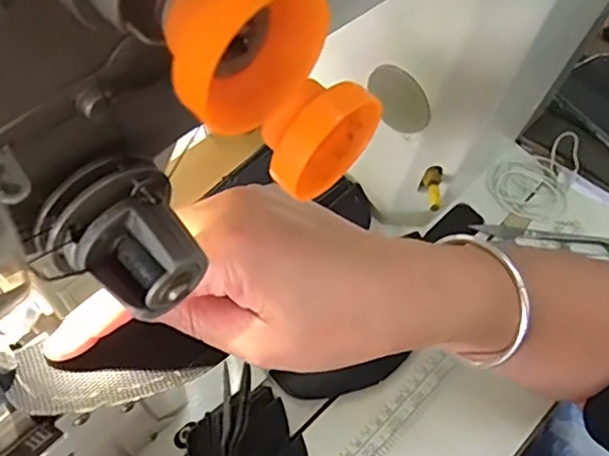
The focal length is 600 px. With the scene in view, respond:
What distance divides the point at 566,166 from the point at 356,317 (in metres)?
0.373

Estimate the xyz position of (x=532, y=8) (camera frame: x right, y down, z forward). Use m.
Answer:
(0.111, -0.107, 0.292)

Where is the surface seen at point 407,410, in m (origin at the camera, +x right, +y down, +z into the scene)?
(0.070, 0.124, 0.410)

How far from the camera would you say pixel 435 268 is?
0.249m

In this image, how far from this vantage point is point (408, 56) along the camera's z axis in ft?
1.125

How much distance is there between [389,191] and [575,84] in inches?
10.35

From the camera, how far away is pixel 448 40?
317 mm

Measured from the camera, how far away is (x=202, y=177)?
0.490 meters

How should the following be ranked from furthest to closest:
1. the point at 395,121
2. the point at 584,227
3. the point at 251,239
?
the point at 584,227 → the point at 395,121 → the point at 251,239

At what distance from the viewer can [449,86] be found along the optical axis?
1.120 ft

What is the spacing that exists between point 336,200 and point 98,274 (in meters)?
0.358

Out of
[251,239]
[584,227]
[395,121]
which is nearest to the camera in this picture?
[251,239]

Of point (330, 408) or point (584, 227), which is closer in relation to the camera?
point (330, 408)

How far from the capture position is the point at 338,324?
21.9cm

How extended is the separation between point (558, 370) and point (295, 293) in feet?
0.593

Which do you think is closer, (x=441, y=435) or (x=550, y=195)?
(x=441, y=435)

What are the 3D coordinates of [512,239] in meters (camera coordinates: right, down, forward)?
(0.169, 0.009, 0.487)

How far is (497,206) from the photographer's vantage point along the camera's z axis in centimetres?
50.1

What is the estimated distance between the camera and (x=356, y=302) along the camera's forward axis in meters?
0.221

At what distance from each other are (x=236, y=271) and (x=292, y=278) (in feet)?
0.066

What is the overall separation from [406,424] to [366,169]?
0.605 ft

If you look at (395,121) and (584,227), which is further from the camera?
(584,227)

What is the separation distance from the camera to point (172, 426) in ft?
1.273
